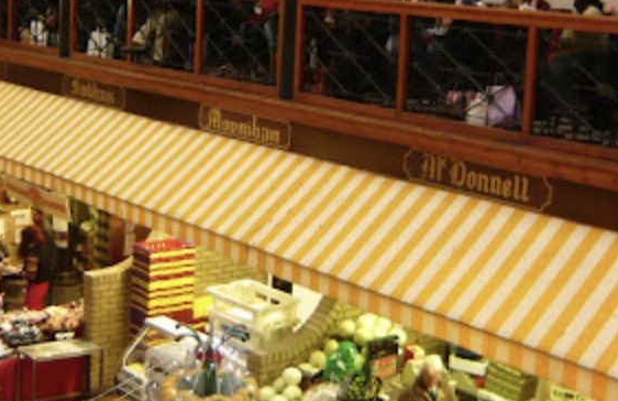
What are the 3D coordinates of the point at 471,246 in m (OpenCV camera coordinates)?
(1.18, 0.33, 9.15)

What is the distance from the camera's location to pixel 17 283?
16.2 m

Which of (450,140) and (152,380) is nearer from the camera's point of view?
(450,140)

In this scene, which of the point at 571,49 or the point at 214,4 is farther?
the point at 214,4

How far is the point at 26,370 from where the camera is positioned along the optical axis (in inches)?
532

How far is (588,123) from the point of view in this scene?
899 cm

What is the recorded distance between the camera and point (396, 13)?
33.7 feet

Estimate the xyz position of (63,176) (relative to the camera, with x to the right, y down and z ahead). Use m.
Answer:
(-2.59, -0.25, 13.22)

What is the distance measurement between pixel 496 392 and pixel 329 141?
3.14m

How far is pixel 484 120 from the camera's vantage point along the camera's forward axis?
383 inches

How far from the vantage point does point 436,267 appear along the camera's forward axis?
361 inches

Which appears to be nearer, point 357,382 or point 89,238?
point 357,382

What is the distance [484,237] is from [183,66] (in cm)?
517

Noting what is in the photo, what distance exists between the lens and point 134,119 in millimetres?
13571

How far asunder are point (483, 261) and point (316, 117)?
8.68 feet

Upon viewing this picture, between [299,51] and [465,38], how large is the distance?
1891 mm

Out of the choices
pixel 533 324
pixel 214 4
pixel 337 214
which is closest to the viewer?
pixel 533 324

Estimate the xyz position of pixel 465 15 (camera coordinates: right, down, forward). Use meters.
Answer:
(1.20, -1.41, 9.56)

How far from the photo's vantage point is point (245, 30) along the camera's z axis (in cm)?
1235

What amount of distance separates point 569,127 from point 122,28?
6.40 metres

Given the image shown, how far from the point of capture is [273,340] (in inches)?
498

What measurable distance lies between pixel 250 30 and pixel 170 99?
130 centimetres

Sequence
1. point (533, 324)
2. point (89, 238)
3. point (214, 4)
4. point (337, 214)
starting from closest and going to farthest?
point (533, 324)
point (337, 214)
point (214, 4)
point (89, 238)
